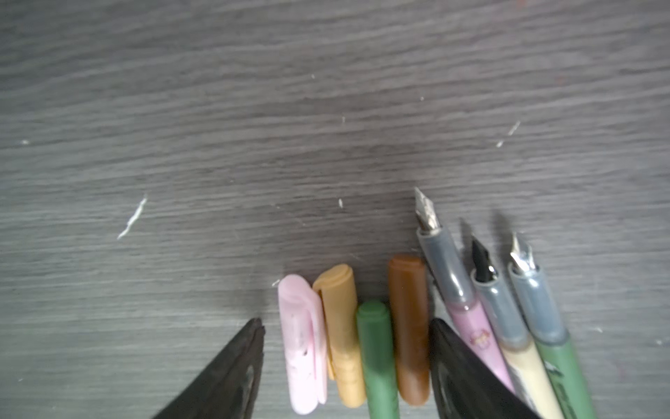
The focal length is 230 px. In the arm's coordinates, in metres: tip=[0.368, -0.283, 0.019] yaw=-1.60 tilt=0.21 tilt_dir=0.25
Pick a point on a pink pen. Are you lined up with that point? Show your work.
Pink pen: at (301, 309)
Where the gripper would land: (341, 335)
Gap right in the image ≈ -0.014 m
Gap up in the image ≈ 0.015 m
Image right, in the arm's axes = (cos(yaw), sin(yaw)) = (cos(-1.60), sin(-1.60)) = (-0.029, -1.000)
Image up, in the arm's axes = (-sin(yaw), cos(yaw)) = (1.000, -0.029)
Move = gap right × image right + gap up × image up = -0.014 × (-0.029, -1.000) + 0.015 × (1.000, -0.029) = (0.015, 0.014) m
New position = tip + move = (0.368, -0.283) + (0.015, 0.014) = (0.383, -0.269) m
Distance to move = √(0.015² + 0.014²) = 0.021 m
Lined up (within 0.02 m)? 0.021 ≥ 0.02, so no
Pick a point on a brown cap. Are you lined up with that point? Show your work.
Brown cap: at (408, 290)
Where the gripper would land: (341, 335)
Gap right in the image ≈ 0.022 m
Gap up in the image ≈ 0.025 m
Image right, in the arm's axes = (cos(yaw), sin(yaw)) = (cos(-1.60), sin(-1.60)) = (-0.029, -1.000)
Image up, in the arm's axes = (-sin(yaw), cos(yaw)) = (1.000, -0.029)
Move = gap right × image right + gap up × image up = 0.022 × (-0.029, -1.000) + 0.025 × (1.000, -0.029) = (0.024, -0.023) m
New position = tip + move = (0.368, -0.283) + (0.024, -0.023) = (0.392, -0.306) m
Distance to move = √(0.024² + (-0.023)²) = 0.033 m
Lined up (within 0.02 m)? 0.033 ≥ 0.02, so no
